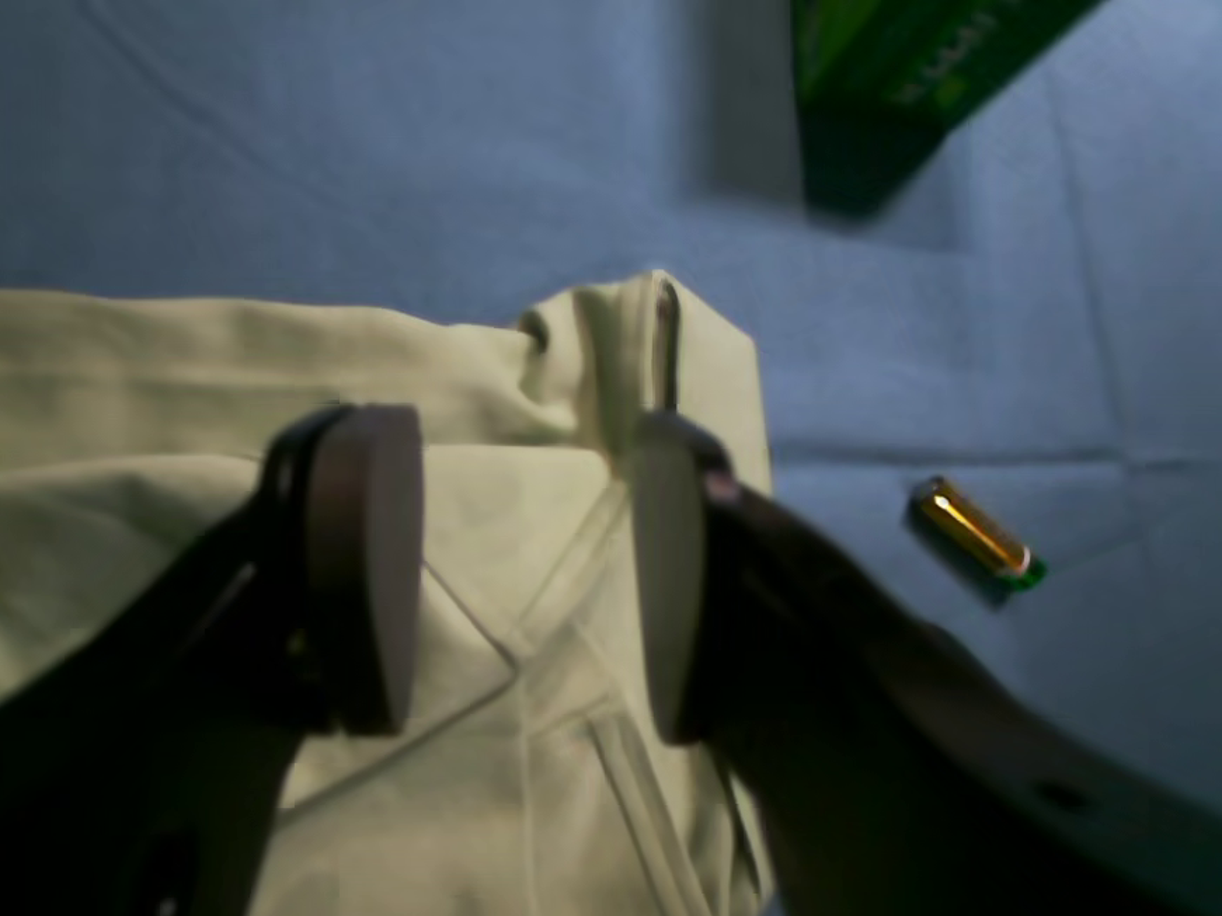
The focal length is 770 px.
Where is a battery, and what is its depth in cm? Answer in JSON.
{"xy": [964, 523], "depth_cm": 25.9}
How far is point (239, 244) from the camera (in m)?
0.22
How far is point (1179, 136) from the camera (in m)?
0.33
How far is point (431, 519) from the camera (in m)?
0.21
